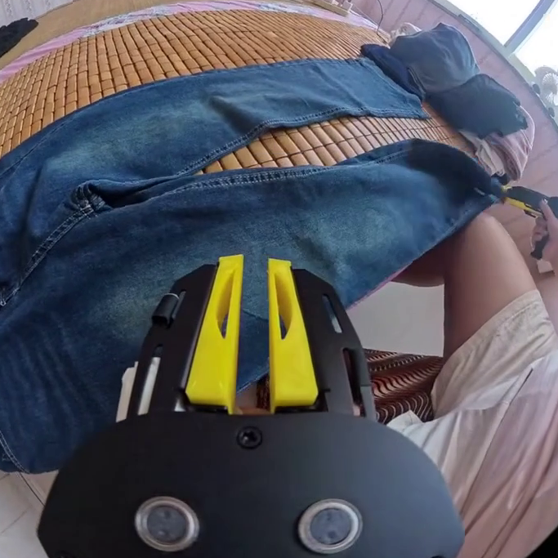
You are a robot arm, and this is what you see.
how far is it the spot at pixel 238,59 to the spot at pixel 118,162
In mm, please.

391 mm

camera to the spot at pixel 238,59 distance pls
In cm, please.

36.2 cm

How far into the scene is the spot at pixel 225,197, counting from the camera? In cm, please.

25.1 cm

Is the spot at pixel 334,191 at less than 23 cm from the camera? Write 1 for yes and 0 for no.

0

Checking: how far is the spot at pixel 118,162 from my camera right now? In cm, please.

23.1 cm

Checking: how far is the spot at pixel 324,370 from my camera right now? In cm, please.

7.2 cm

